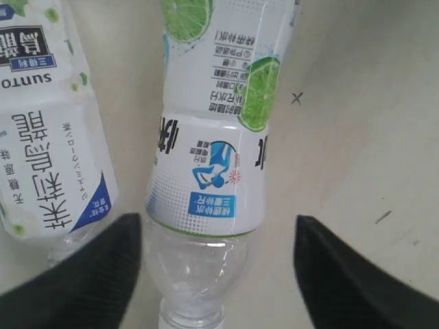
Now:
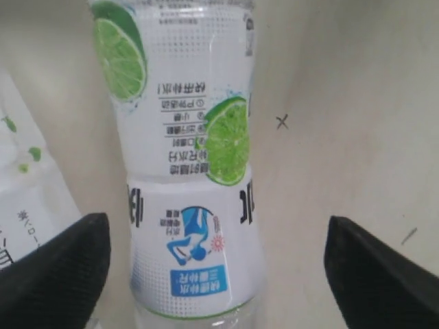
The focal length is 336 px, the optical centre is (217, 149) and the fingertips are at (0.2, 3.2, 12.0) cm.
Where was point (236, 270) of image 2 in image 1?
[244, 204]
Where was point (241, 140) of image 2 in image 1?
[269, 96]
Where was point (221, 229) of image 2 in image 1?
[239, 166]
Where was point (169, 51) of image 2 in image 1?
[233, 4]
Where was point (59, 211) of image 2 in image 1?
[94, 133]
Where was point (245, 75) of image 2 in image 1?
[285, 41]
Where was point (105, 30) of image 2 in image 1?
out of view
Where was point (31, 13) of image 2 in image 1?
out of view
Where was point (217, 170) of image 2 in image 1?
[247, 116]
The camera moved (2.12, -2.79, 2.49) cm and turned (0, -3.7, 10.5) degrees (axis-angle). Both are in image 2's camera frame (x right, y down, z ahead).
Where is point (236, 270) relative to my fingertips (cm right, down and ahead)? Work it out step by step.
In image 1: (244, 204)
Lens distortion: small
Without the rotation = (244, 204) rotated by (0, 3.7, -10.5) degrees = (276, 197)
Parallax in y = 197 - 270 = -73 px
Pixels from centre = 197 - 149 = 48 px
Depth = (focal length * move down - pixels from centre * move ahead) / parallax = (336 * (-2.79) - 48 * 2.49) / (-73) = (-937.44 - 119.52) / (-73) = -1056.96 / (-73) = 14.5 cm
Right of the camera = (x - centre x) * depth / focal length = (236 - 217) * 14.5 / 336 = 0.8 cm
Down from the camera = (y - centre y) * depth / focal length = (270 - 149) * 14.5 / 336 = 5.2 cm
From the fingertips = (right, down, depth) - fingertips = (0.8, 5.2, 14.5) - (0.2, 3.2, 12.0) = (0.6, 2.0, 2.5) cm
Between the fingers? no
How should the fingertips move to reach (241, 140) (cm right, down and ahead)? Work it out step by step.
In image 1: (269, 96)
Lens distortion: small
Without the rotation = (269, 96) rotated by (0, 3.7, -10.5) degrees = (281, 85)
Parallax in y = 85 - 140 = -55 px
Pixels from centre = 85 - 149 = -64 px
Depth = (focal length * move down - pixels from centre * move ahead) / parallax = (336 * (-2.79) - (-64) * 2.49) / (-55) = (-937.44 - (-159.36)) / (-55) = -778.08 / (-55) = 14.1 cm
Right of the camera = (x - centre x) * depth / focal length = (241 - 217) * 14.1 / 336 = 1.0 cm
Down from the camera = (y - centre y) * depth / focal length = (140 - 149) * 14.1 / 336 = -0.4 cm
From the fingertips = (right, down, depth) - fingertips = (1.0, -0.4, 14.1) - (0.2, 3.2, 12.0) = (0.8, -3.6, 2.1) cm
Between the fingers? no
